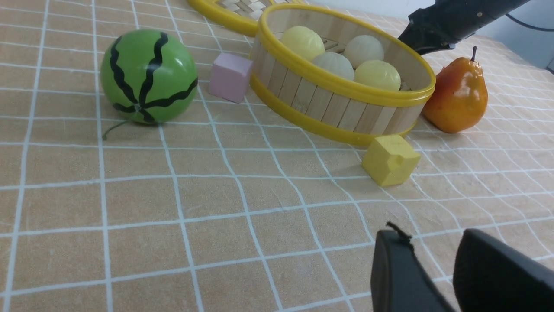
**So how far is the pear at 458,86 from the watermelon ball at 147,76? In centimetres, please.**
36.2 centimetres.

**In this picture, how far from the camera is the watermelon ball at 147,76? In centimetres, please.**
28.5 centimetres.

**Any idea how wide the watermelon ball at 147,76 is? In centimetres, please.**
7.2 centimetres.

